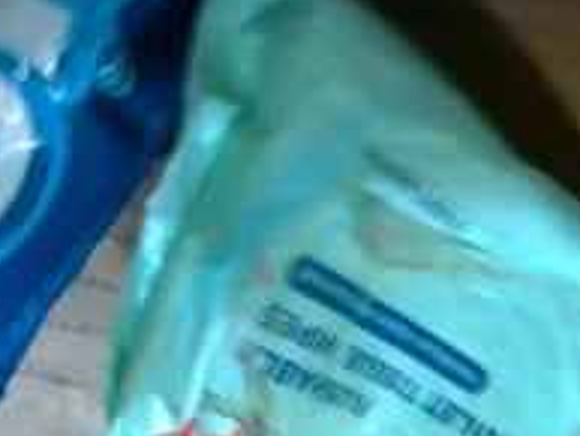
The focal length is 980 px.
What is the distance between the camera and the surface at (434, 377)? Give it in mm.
151

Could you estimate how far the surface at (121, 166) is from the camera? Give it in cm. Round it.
13

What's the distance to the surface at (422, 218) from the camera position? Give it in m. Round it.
0.14

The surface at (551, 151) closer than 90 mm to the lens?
No

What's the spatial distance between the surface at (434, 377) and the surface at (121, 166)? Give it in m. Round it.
0.06

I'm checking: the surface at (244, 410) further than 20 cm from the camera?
No

